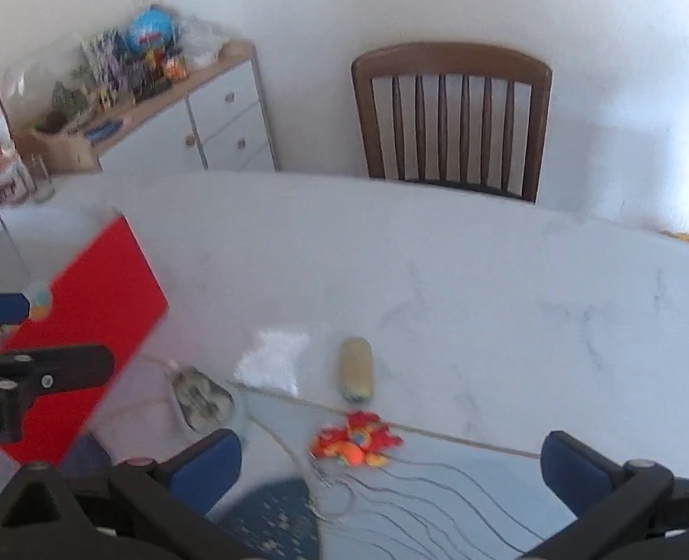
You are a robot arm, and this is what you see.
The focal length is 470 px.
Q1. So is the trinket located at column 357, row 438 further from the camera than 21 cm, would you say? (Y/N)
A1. Y

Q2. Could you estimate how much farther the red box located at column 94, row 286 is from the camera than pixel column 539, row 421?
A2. about 5.8 cm

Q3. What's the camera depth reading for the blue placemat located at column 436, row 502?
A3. about 25.5 cm

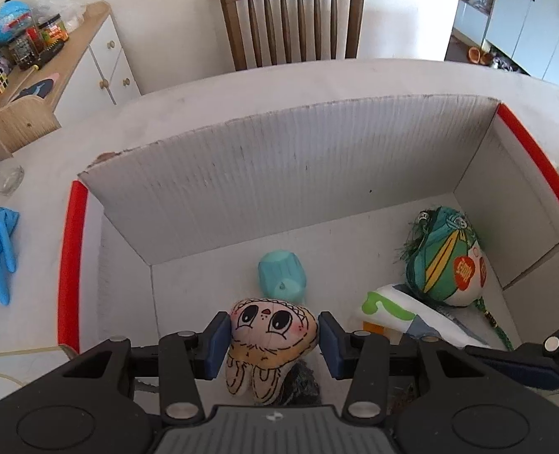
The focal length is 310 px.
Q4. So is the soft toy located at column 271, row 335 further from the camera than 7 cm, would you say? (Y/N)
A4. Y

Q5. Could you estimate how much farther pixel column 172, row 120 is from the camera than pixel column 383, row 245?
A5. about 9.7 cm

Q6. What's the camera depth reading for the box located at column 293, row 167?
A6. about 18.7 cm

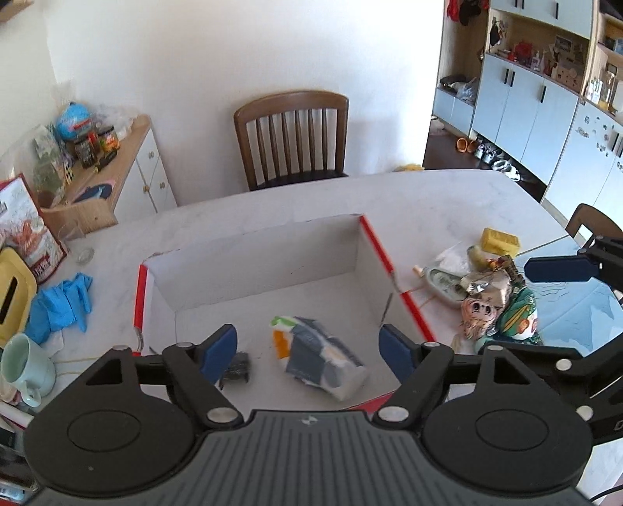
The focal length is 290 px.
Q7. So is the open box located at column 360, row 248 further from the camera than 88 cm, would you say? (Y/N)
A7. N

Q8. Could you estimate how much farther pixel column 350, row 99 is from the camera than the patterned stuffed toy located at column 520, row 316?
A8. about 80.1 cm

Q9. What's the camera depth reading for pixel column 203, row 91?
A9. about 92.3 cm

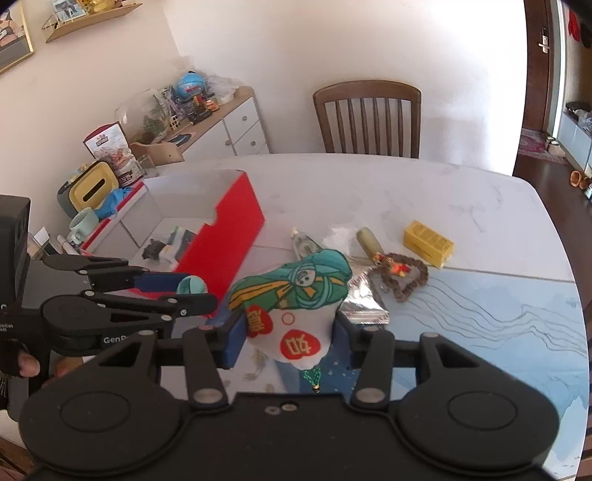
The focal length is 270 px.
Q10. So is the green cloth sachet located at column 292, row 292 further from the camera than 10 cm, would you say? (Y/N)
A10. Y

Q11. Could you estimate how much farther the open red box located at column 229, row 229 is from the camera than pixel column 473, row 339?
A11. about 13.2 cm

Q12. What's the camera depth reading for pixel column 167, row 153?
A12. about 82.4 cm

